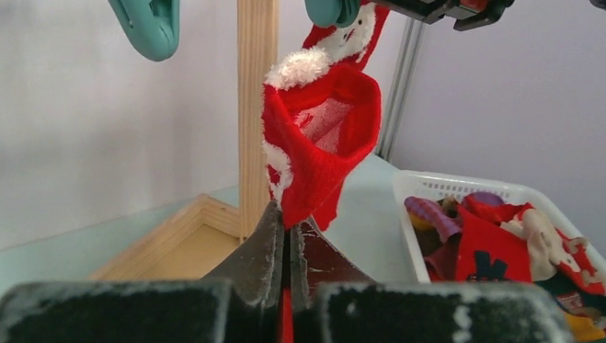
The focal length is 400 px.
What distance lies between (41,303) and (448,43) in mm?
882

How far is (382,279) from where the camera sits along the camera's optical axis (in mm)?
600

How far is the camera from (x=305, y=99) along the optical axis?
0.14 m

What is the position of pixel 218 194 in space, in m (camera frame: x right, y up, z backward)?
(-0.157, -0.042, -0.729)

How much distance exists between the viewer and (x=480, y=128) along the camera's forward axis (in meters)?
0.80

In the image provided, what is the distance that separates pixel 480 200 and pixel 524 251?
0.20 metres

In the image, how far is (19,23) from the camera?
43.4cm

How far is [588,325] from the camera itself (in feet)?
1.41

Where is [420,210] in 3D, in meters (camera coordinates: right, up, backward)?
(0.156, -0.051, -0.530)

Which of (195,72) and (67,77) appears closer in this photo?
(67,77)

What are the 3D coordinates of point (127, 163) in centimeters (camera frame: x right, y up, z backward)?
(-27.0, 1.3, -59.9)

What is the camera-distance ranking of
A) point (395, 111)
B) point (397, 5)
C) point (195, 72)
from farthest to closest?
1. point (395, 111)
2. point (195, 72)
3. point (397, 5)

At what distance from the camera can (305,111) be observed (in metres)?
0.14

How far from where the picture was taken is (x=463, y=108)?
2.685 feet

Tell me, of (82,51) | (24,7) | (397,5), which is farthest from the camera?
(82,51)

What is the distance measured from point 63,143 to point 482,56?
735mm

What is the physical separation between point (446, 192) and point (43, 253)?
63.4 centimetres

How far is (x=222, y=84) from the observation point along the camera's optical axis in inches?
25.04

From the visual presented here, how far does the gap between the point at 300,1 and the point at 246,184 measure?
1.082 feet

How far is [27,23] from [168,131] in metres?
0.23

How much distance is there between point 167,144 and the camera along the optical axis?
2.057 feet

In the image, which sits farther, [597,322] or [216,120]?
[216,120]
